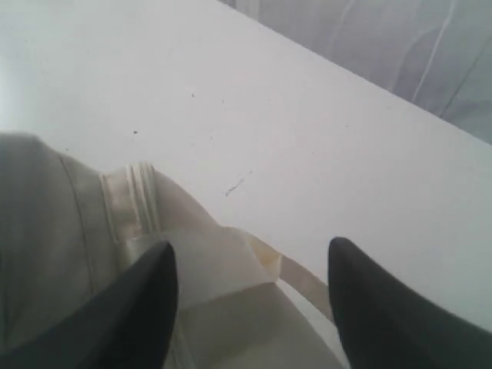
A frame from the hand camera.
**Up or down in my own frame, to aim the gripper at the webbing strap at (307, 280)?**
Down

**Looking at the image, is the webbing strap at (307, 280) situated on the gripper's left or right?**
Right

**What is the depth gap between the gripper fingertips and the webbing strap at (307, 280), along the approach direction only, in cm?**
~18 centimeters

